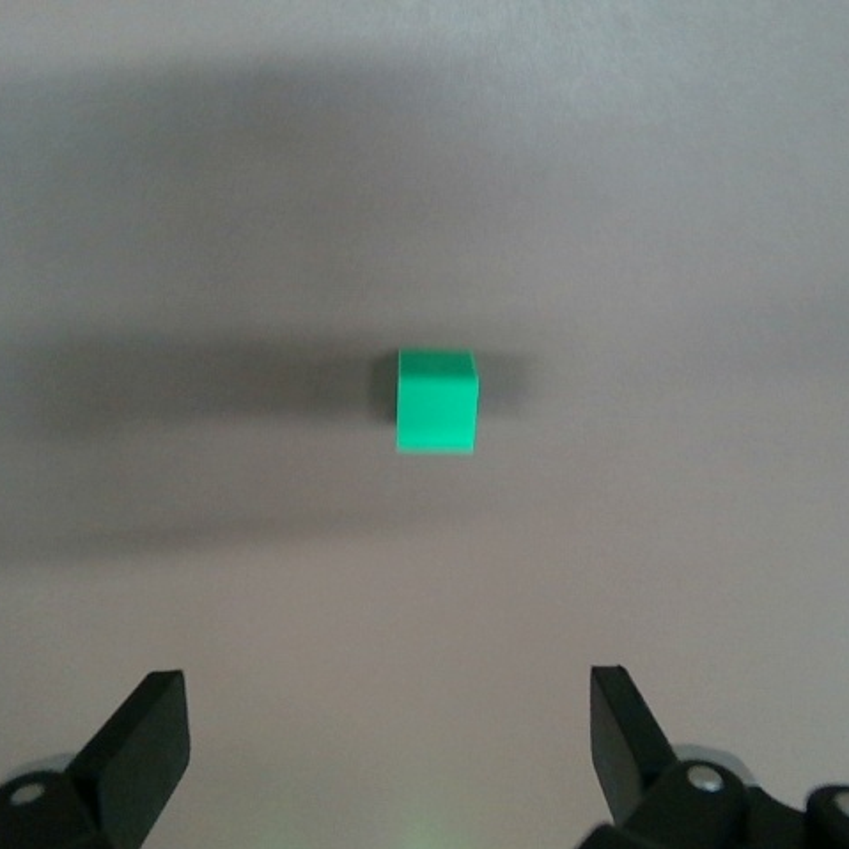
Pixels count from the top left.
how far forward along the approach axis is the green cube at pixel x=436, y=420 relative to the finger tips 15cm
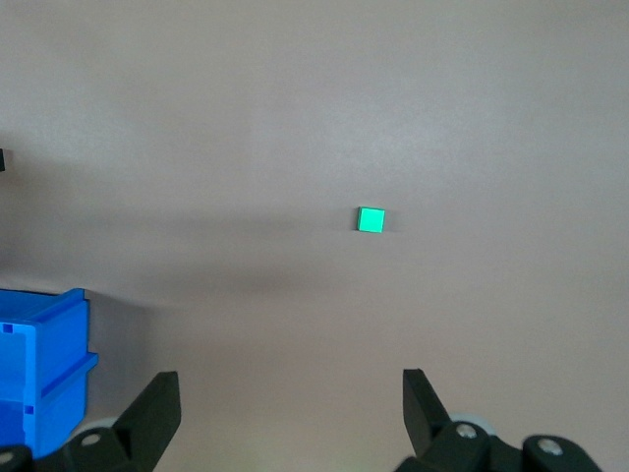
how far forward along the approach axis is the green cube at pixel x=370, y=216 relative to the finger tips 43cm
